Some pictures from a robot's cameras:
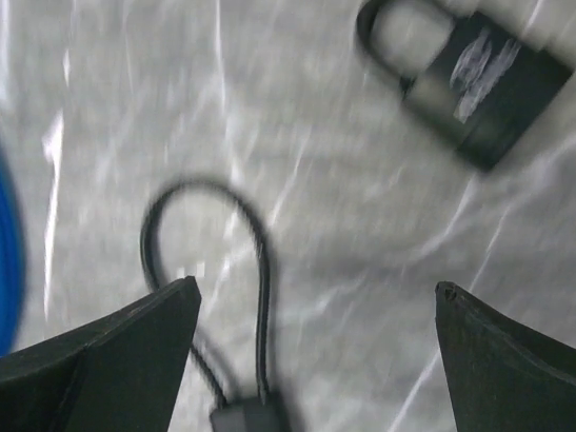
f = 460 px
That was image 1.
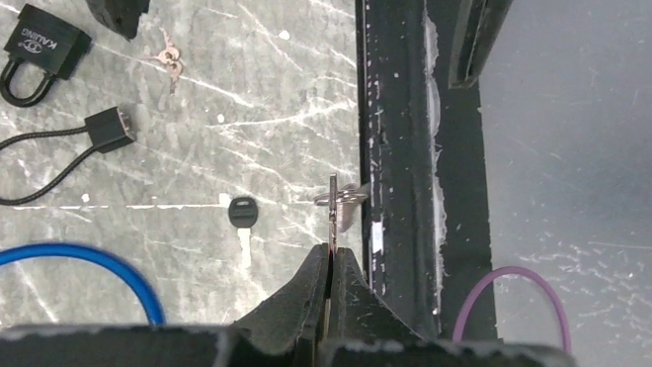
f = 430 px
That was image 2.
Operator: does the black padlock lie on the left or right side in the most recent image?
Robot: left
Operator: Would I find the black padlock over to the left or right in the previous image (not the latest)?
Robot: right
